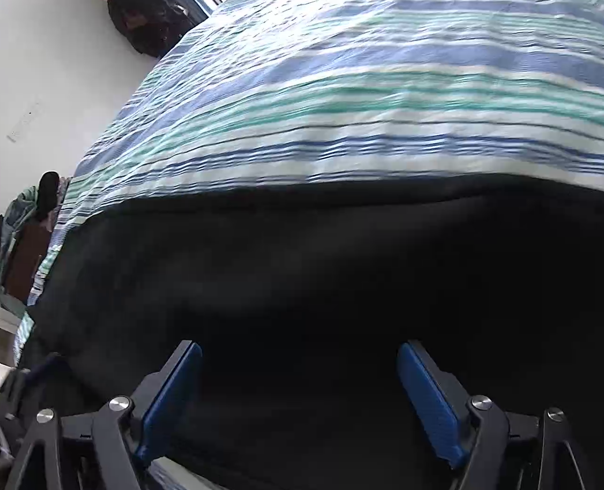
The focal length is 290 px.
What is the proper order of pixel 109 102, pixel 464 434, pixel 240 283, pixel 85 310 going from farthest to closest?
1. pixel 109 102
2. pixel 85 310
3. pixel 240 283
4. pixel 464 434

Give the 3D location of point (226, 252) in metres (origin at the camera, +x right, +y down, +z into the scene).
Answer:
(-0.054, 0.005, 0.203)

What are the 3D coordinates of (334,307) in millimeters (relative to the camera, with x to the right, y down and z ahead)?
(17, 34, 153)

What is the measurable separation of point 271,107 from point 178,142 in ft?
0.458

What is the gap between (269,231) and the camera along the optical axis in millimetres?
192

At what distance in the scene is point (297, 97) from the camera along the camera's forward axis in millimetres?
249

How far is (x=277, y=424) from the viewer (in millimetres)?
139

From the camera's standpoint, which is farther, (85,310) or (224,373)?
(85,310)

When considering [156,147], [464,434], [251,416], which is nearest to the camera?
[464,434]

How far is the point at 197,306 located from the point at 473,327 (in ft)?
0.574

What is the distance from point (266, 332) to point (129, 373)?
0.146 metres

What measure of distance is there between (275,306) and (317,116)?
152 millimetres

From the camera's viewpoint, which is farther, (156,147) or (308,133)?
(156,147)

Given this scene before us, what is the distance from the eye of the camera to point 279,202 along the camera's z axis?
19.7cm

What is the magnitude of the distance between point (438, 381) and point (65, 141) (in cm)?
225.4

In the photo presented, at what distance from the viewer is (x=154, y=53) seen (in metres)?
1.881

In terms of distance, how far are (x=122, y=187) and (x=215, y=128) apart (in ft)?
0.614

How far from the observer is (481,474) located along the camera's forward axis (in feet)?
0.131

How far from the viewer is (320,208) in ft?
0.591

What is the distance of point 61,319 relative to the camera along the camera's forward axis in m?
0.294

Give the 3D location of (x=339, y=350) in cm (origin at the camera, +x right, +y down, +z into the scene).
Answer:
(2.0, 5.6, 14.5)

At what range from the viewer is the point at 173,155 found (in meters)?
0.314

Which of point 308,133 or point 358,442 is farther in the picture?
point 308,133
